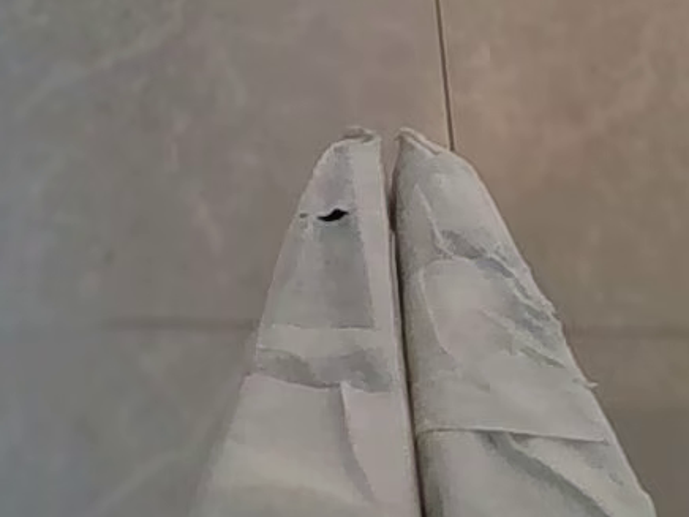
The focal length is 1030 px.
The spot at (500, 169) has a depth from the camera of 99 centimeters.
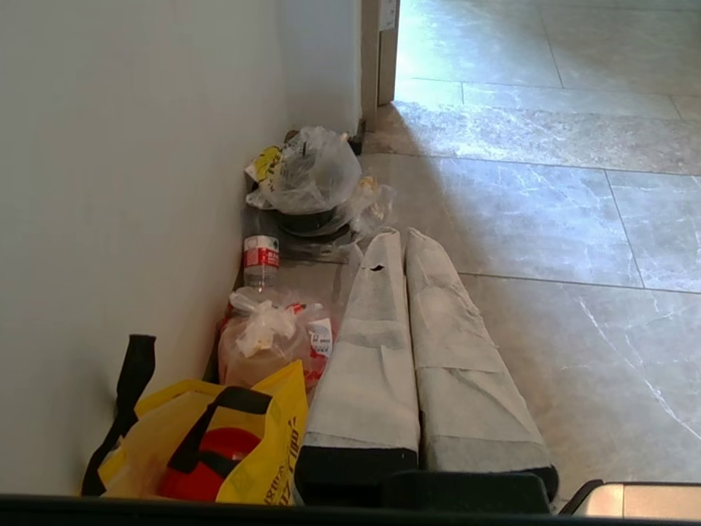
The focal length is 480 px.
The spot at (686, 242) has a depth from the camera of 100 centimeters.
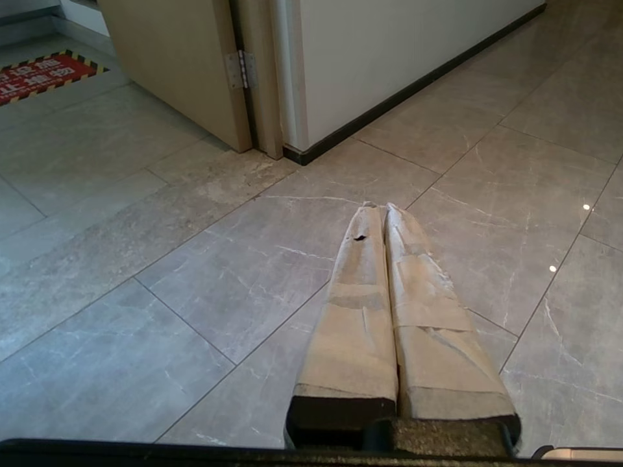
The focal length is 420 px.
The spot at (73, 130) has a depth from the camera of 157 centimeters.
